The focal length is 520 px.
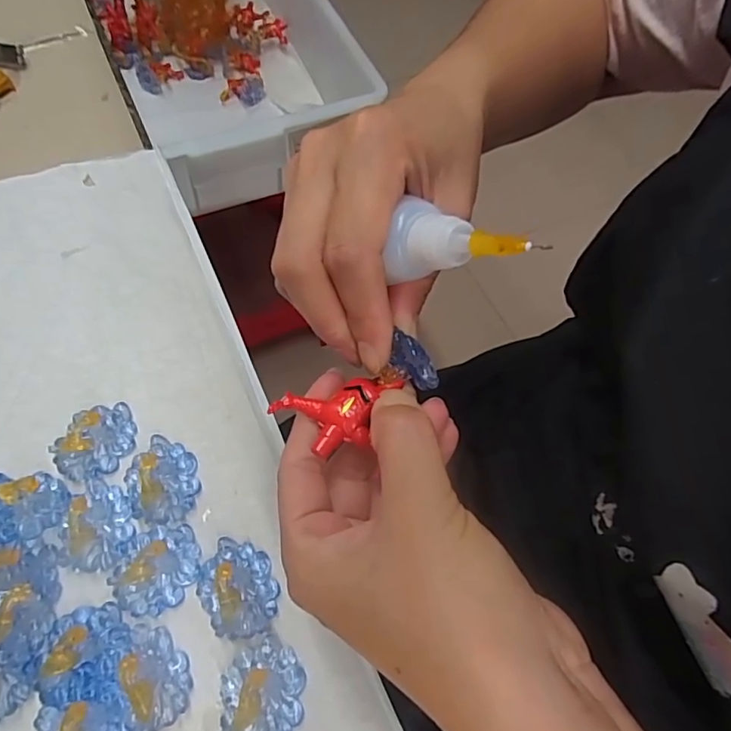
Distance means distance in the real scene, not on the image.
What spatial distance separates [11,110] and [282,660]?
1.180 ft

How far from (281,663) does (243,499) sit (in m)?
0.066

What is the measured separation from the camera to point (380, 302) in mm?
170

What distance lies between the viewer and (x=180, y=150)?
49.9 centimetres

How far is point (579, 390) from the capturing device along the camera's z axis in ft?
0.905

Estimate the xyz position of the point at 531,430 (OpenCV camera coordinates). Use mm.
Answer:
(85, 36, 289)

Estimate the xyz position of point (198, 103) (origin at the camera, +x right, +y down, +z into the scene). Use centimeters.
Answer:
(-22.4, -34.0, 68.7)

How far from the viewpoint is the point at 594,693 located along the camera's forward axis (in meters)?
0.136

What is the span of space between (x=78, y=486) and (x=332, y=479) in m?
0.114

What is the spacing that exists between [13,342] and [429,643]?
234 mm

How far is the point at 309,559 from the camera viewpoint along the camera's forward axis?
153 mm

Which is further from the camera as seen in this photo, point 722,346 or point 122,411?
point 122,411

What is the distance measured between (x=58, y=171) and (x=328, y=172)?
0.210 m

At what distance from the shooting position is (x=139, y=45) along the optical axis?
27.49 inches

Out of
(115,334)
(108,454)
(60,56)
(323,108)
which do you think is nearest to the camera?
(108,454)

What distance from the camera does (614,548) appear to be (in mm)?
235

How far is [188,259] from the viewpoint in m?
0.273

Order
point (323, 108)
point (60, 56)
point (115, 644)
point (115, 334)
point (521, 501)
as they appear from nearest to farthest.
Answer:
point (115, 644)
point (115, 334)
point (521, 501)
point (60, 56)
point (323, 108)

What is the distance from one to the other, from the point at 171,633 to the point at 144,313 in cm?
15.1

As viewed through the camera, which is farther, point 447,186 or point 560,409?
point 560,409

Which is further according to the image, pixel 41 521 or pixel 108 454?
pixel 108 454

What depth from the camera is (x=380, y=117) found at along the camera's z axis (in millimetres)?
169

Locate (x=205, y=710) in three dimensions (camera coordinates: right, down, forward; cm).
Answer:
(-6.1, 12.9, 18.1)
